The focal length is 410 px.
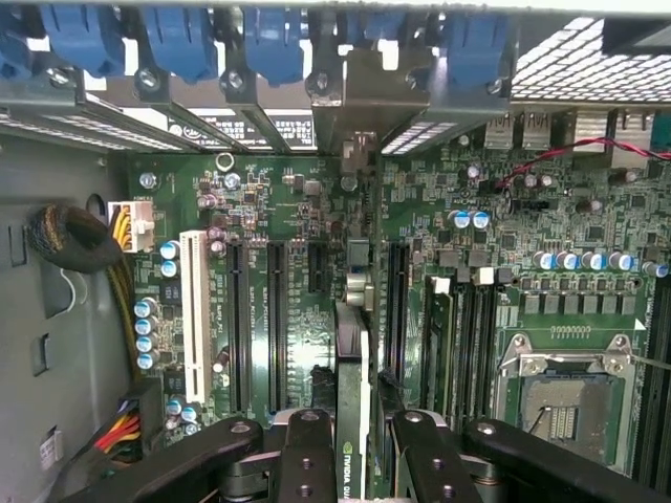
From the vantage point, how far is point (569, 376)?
0.22 m

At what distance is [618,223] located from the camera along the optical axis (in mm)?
213

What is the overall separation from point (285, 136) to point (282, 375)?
12.4cm

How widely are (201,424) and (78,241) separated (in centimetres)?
12.0

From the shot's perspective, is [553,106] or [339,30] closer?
[339,30]

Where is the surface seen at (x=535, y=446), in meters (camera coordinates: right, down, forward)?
(0.045, 0.043, 0.092)

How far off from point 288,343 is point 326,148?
0.332 feet

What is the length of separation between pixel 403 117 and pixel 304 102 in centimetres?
2.9

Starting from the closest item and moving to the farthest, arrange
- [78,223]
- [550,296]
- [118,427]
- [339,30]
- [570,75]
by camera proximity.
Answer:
1. [339,30]
2. [570,75]
3. [78,223]
4. [118,427]
5. [550,296]

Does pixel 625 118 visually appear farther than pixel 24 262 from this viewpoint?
Yes

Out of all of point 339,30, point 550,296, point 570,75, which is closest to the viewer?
point 339,30

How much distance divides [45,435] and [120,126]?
0.12 metres

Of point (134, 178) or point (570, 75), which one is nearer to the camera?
point (570, 75)

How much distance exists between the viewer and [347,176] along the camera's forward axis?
20.6 cm

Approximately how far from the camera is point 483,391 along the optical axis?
0.22 meters

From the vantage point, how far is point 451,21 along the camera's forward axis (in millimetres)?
83

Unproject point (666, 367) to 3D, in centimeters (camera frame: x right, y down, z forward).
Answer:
(16.5, 5.5, 20.4)

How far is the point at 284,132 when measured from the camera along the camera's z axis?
0.478ft

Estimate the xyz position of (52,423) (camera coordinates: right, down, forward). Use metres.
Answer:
(-0.112, 0.066, 0.162)

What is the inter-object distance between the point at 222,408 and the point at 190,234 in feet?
0.31

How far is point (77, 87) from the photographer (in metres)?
0.10

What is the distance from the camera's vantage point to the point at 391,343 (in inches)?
8.45

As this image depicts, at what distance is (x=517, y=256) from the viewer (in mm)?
213
